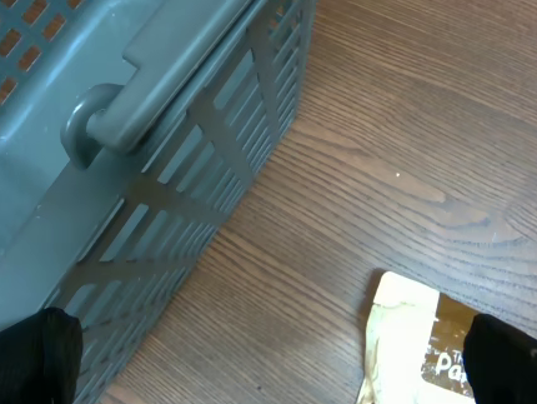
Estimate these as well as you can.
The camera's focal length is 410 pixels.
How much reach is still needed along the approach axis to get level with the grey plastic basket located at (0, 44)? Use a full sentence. Depth-wise, along the approach, the grey plastic basket located at (0, 44) lies in front of the fingers by 281 mm.
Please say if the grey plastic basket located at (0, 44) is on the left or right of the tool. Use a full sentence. Relative to the gripper, the grey plastic basket located at (0, 44) is on the left.
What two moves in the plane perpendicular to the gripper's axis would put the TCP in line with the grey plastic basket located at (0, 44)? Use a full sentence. The gripper should go 221 mm to the left and 33 mm up.
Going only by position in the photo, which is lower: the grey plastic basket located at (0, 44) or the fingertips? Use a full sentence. The fingertips are lower in the photo.
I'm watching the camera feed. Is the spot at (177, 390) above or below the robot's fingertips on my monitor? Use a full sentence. In the photo, the spot at (177, 390) is below the robot's fingertips.
